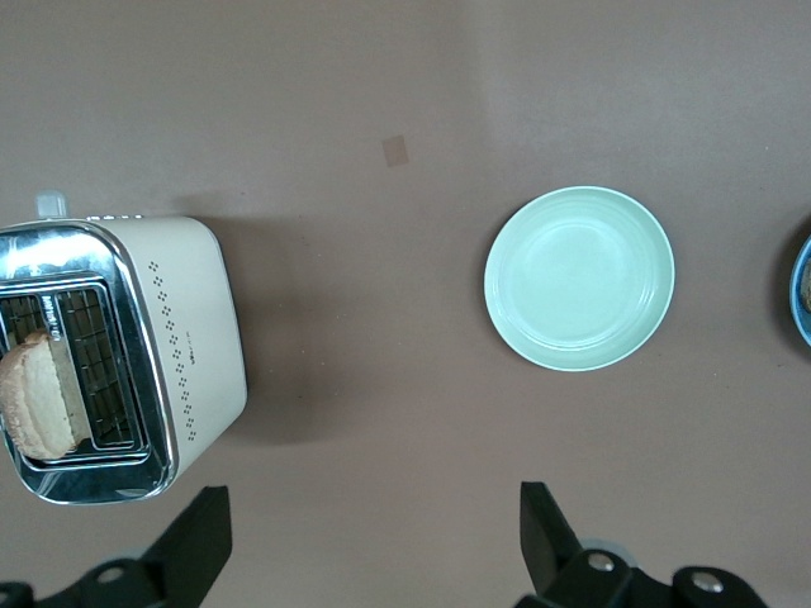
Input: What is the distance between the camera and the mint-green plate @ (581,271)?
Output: ~53.3 cm.
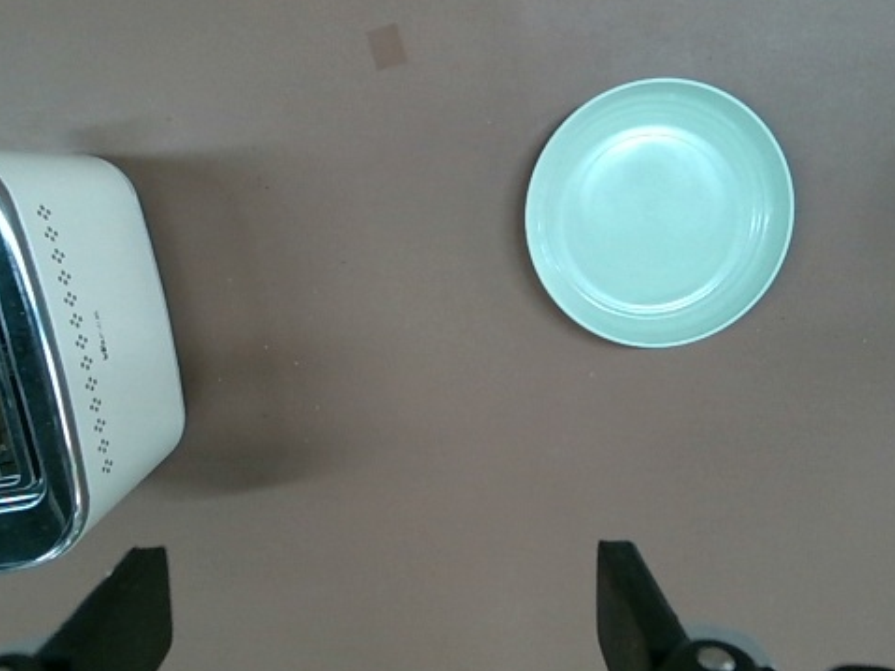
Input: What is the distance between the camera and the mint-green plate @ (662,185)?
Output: ~54.8 cm.
